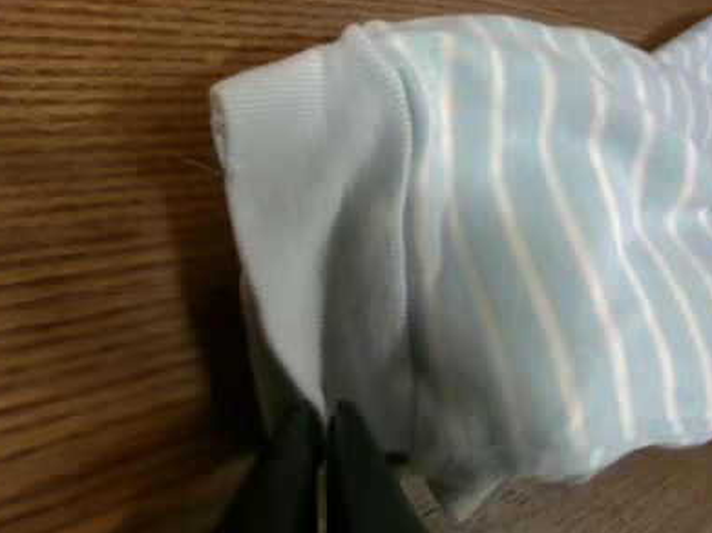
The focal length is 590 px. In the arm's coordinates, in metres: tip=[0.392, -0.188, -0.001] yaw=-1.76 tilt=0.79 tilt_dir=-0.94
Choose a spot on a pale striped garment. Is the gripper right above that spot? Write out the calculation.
Pale striped garment: at (559, 216)
Spot straight below the gripper: (282, 414)
Error right in the image ≈ 0.036 m
Error up in the image ≈ 0.035 m
Image right, in the arm's axes = (cos(yaw), sin(yaw)) = (cos(-1.76), sin(-1.76)) = (-0.188, -0.982)
Image up, in the arm's axes = (-sin(yaw), cos(yaw)) = (0.982, -0.188)
Move = error right × image right + error up × image up = 0.036 × (-0.188, -0.982) + 0.035 × (0.982, -0.188) = (0.028, -0.042) m
Target = tip + move = (0.392, -0.188) + (0.028, -0.042) = (0.420, -0.230) m
Distance to move = √(0.028² + (-0.042)²) = 0.050 m
Lined up (within 0.02 m)? 0.050 ≥ 0.02, so no
